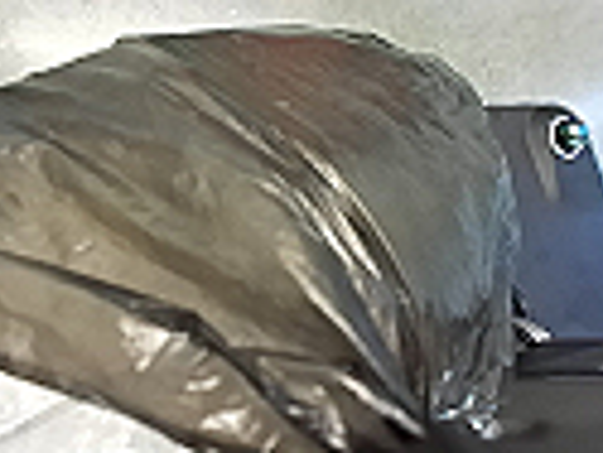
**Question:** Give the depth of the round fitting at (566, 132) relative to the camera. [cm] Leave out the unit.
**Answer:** 55.7

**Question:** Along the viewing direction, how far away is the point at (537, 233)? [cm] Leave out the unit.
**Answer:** 53.2

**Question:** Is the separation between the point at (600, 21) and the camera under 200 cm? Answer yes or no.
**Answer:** Yes.

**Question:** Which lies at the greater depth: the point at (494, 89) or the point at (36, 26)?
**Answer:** point at (494, 89)

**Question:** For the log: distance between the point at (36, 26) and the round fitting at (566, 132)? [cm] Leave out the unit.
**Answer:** 77.9

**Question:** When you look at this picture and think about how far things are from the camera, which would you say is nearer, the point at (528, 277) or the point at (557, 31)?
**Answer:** point at (528, 277)

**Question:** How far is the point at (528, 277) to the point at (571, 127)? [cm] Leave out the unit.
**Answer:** 20.4

